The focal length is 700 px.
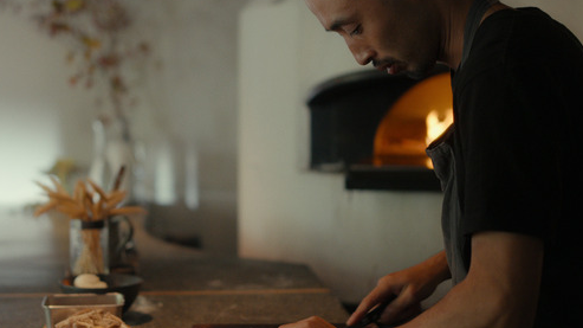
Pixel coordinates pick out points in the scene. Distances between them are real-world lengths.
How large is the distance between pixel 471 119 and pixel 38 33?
3.54 meters

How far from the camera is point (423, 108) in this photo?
2.90 metres

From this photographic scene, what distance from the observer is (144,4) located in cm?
394

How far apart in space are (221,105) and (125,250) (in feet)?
7.08

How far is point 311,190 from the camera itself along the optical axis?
281 centimetres

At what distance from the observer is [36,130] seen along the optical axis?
3922 millimetres

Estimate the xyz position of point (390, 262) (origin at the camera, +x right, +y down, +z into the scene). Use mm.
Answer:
(351, 349, 2534)

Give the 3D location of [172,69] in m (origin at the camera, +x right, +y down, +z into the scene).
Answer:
(-0.69, -0.54, 3.98)

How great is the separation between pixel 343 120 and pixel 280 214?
0.51 metres

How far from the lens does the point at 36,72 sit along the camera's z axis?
12.8 feet

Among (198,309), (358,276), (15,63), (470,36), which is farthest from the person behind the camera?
(15,63)

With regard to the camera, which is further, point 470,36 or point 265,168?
point 265,168

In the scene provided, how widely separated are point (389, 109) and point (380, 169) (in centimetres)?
50

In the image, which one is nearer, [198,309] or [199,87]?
[198,309]

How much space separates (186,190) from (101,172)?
83 centimetres

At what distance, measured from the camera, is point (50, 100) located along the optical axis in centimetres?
392

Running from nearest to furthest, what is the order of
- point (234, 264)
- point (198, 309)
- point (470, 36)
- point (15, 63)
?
point (470, 36) < point (198, 309) < point (234, 264) < point (15, 63)

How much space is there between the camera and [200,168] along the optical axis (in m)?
4.03

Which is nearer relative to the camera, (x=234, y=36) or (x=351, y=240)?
(x=351, y=240)

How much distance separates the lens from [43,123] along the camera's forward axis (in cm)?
393

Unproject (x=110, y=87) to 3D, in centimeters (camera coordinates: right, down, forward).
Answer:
(-103, -44, 393)

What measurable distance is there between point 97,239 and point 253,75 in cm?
154

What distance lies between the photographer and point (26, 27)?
152 inches
